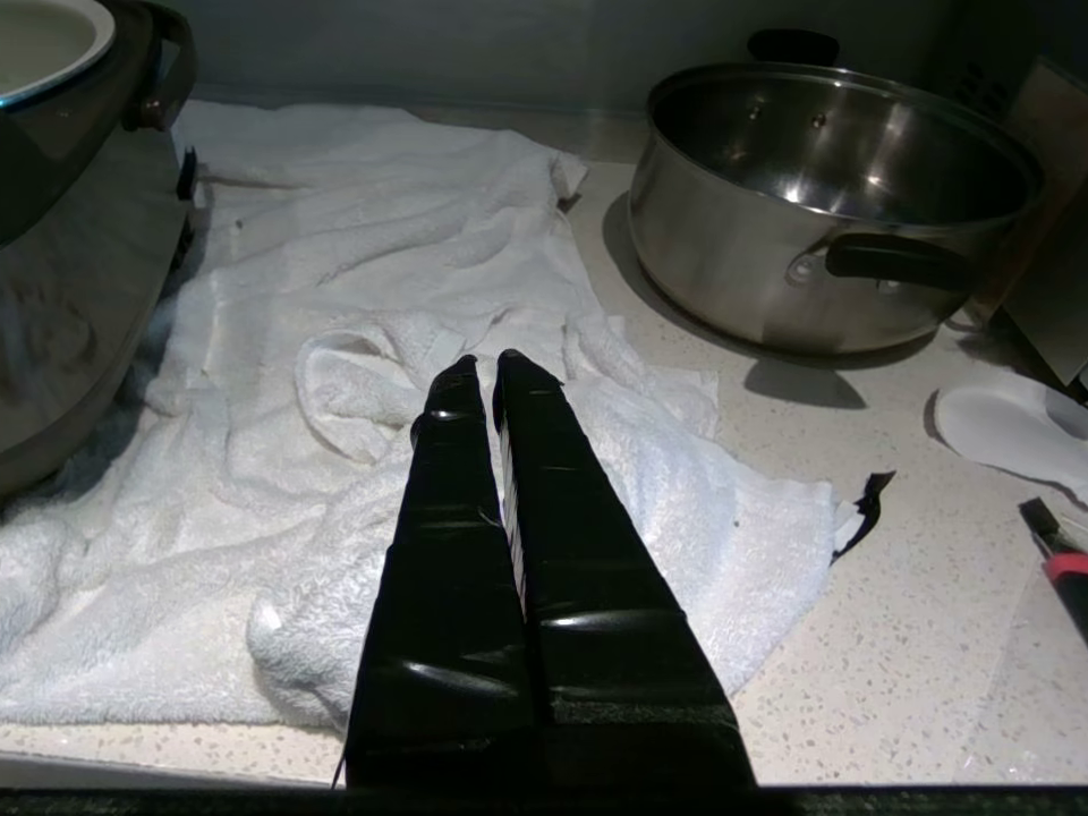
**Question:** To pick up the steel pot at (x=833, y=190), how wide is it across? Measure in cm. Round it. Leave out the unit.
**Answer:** 22

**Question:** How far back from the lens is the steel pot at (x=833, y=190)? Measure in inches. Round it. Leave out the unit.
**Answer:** 23

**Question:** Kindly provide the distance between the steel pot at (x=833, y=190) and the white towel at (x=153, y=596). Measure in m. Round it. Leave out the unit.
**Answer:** 0.58

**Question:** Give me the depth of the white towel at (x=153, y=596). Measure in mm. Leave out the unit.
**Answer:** 331

